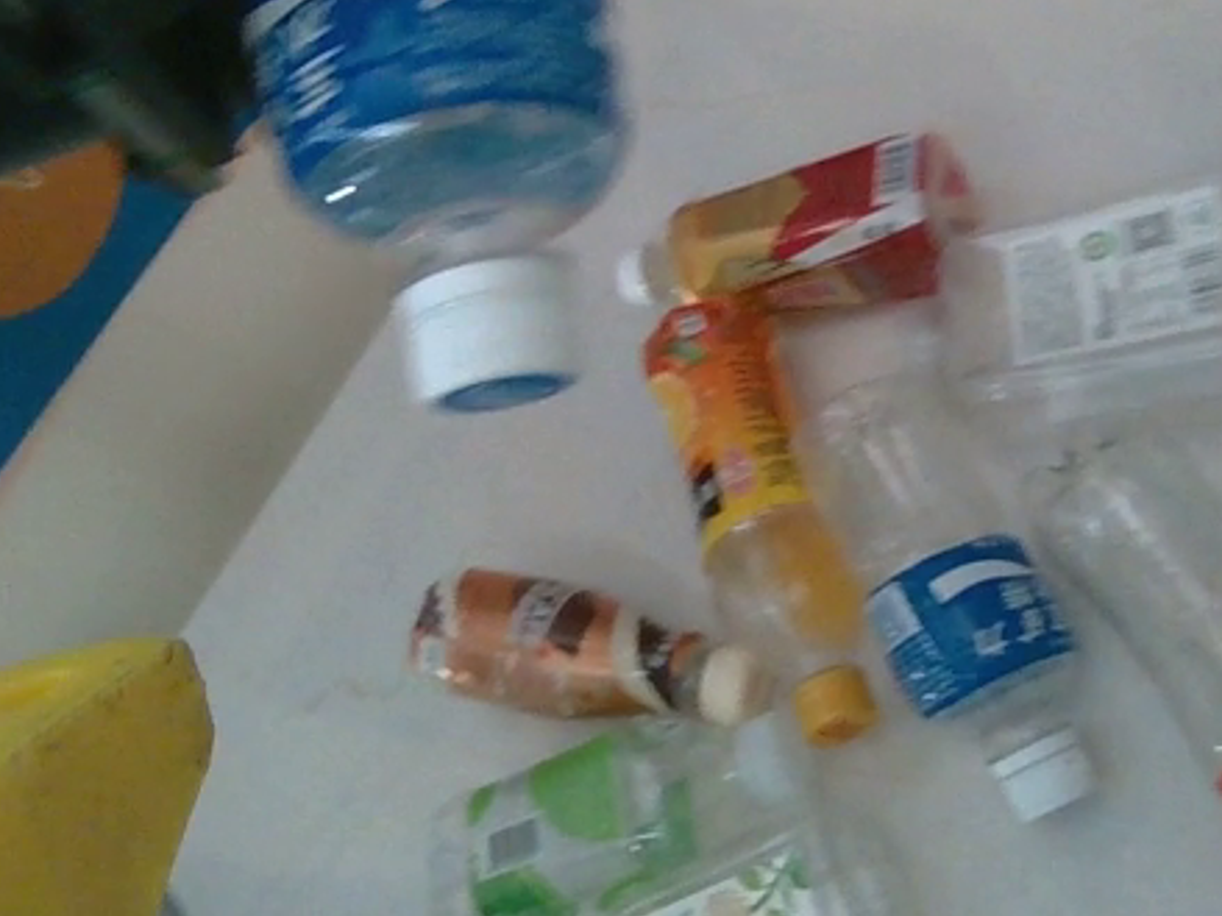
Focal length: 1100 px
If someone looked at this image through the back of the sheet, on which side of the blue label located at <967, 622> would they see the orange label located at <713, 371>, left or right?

right

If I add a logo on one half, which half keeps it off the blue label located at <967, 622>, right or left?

left

